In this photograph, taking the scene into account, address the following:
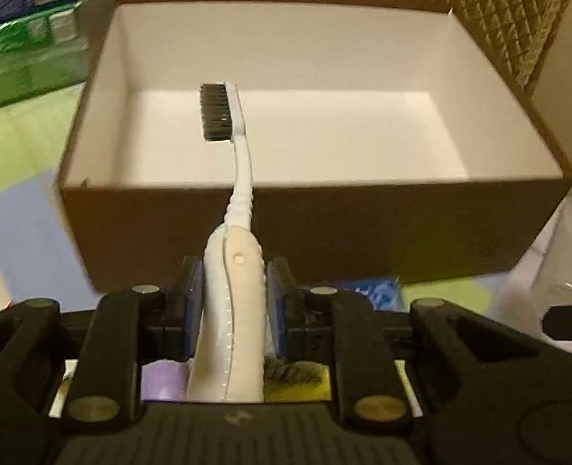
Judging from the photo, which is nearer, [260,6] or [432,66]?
[260,6]

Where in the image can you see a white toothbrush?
(234, 312)

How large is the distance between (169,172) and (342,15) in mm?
223

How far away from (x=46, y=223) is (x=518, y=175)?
0.391 m

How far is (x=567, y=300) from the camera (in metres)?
0.202

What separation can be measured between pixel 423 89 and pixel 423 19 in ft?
0.301

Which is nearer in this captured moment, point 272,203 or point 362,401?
point 362,401

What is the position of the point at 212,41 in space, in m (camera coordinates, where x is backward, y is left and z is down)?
(-0.444, 0.070, -0.183)

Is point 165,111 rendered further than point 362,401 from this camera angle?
Yes

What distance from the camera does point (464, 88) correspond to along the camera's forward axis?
1.460 ft

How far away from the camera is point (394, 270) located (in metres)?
0.353

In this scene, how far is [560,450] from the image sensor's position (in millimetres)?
53

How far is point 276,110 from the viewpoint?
1.591 feet

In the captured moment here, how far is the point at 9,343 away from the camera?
7.5cm

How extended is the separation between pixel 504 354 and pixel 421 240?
248mm

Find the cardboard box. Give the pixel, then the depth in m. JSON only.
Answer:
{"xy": [313, 218], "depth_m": 0.290}

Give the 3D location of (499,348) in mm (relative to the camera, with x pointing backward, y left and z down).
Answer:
(-85, -40, 23)

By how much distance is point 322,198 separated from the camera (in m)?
0.276

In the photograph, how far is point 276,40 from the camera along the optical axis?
452mm
